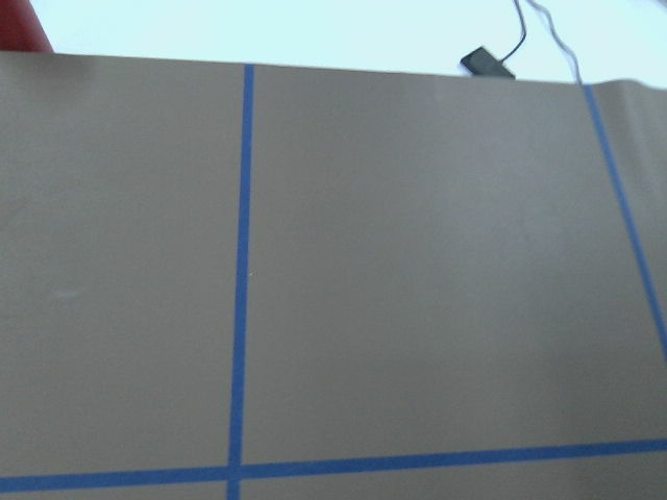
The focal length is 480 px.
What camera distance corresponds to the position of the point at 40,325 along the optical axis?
385mm

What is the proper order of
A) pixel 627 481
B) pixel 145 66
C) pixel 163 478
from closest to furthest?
pixel 163 478
pixel 627 481
pixel 145 66

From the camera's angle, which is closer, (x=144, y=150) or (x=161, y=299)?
(x=161, y=299)

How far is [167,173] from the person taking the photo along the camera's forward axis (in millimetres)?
454

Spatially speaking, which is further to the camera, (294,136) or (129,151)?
(294,136)

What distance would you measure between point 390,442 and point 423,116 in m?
0.33

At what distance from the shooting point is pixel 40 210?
422 mm

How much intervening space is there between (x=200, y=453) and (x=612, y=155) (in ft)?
1.70

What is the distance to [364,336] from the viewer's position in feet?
1.38

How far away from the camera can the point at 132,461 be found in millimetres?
358

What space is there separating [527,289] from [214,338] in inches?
11.56

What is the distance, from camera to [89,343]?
15.18 inches

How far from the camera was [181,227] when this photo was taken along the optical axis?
435 mm

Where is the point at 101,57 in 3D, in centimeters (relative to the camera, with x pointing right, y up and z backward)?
(-23.8, 20.0, -49.5)

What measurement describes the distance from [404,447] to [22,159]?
420mm

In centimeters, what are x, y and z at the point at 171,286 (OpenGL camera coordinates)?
(-13.8, -3.0, -41.3)

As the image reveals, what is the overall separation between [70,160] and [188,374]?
0.23m

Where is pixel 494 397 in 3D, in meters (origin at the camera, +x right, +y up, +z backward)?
(0.139, -0.126, -0.418)

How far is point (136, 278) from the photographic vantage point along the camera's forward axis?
0.41 meters

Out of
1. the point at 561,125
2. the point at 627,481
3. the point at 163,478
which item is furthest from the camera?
the point at 561,125

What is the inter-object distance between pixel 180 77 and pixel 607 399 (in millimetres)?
513

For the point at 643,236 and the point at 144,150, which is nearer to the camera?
the point at 144,150

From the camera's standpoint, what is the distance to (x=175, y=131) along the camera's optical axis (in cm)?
47.2
